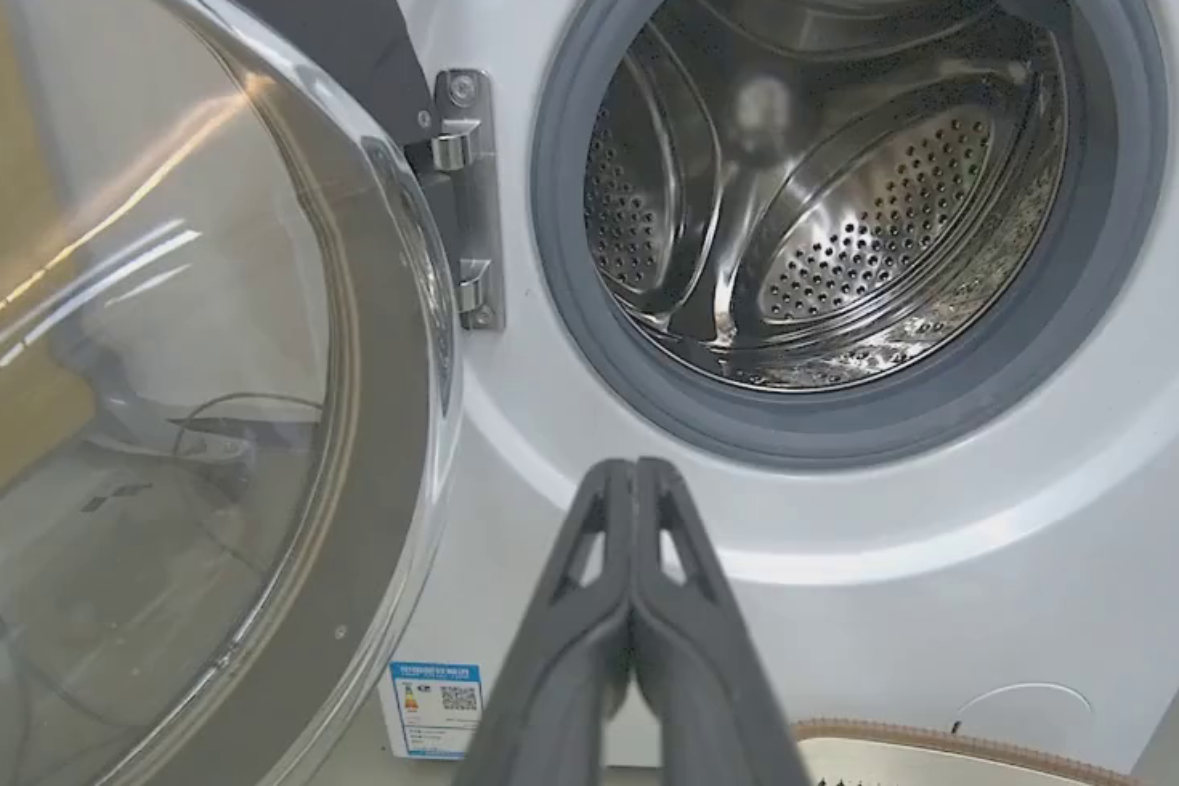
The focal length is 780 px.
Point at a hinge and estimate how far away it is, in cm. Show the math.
Pixel: (459, 145)
Edge pixels: (456, 69), (473, 328)
Span in pixels = sqrt((473 - 456)**2 + (328 - 69)**2) = 260 px
Physical span ~ 13.8 cm
Distance = focal length * physical span / span in pixels = 780 * 13.8 / 260 = 41.4 cm
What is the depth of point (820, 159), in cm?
77.0
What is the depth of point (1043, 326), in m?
0.458
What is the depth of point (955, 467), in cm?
50.2
